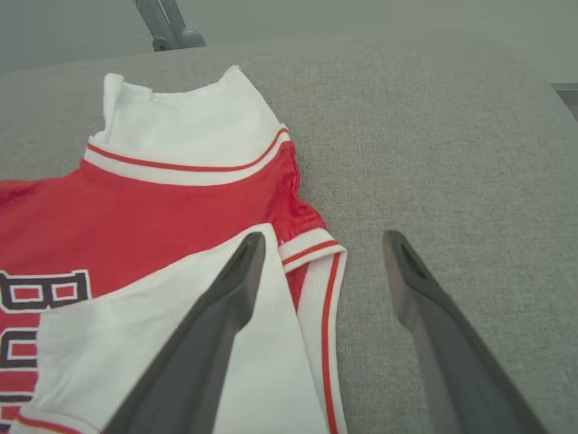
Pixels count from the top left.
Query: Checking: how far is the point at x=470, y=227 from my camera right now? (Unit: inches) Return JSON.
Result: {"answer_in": 7.1}
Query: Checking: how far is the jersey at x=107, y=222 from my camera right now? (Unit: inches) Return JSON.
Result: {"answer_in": 8.0}
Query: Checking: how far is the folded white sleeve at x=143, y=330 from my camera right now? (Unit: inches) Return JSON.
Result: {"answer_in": 6.7}
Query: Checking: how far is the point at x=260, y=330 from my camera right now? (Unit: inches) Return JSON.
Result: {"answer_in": 6.2}
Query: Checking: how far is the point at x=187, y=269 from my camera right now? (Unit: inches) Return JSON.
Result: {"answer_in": 7.1}
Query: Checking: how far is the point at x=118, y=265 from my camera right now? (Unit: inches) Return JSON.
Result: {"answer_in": 7.5}
